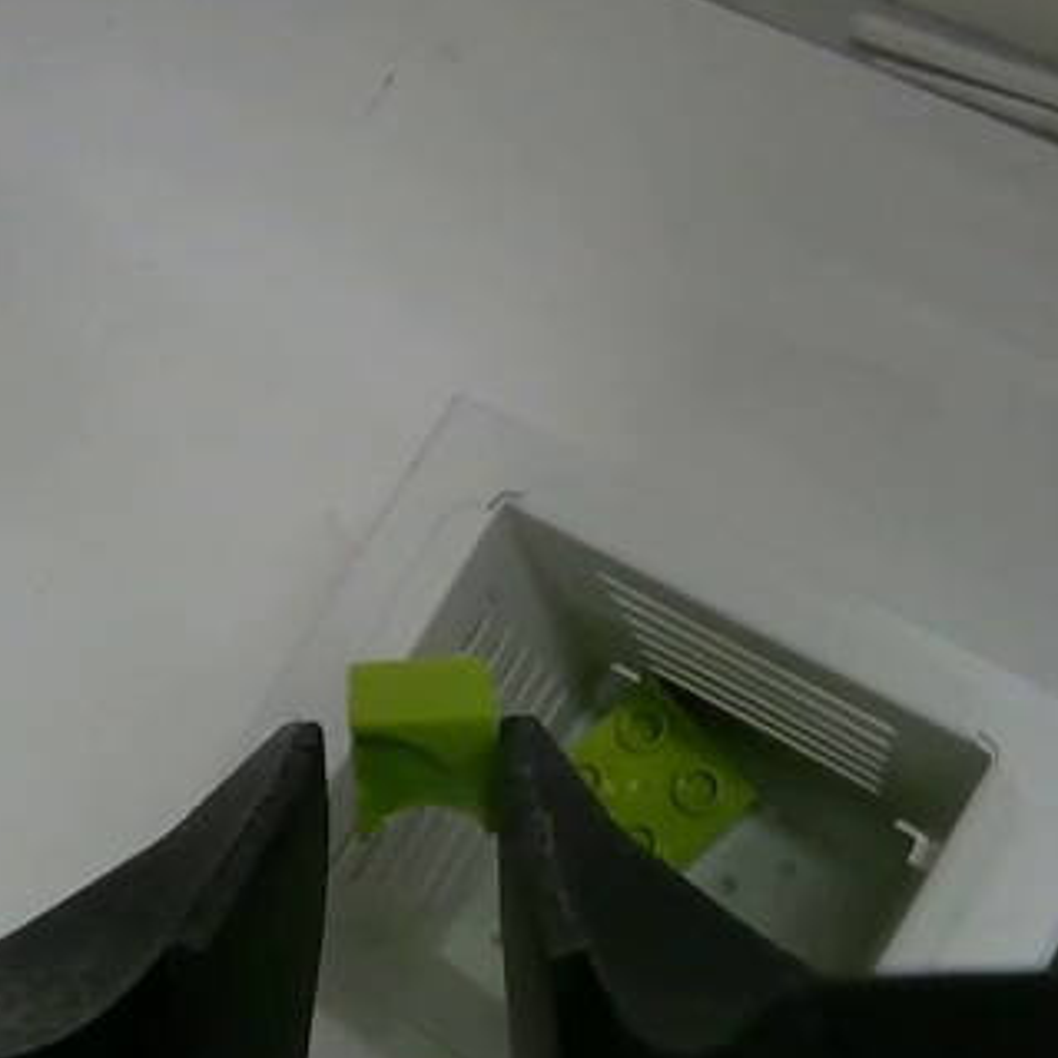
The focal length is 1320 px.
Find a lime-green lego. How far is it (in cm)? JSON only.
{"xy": [655, 767], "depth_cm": 25.9}
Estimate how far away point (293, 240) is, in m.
0.373
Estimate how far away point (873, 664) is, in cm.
17.0
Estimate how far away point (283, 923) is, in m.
0.116
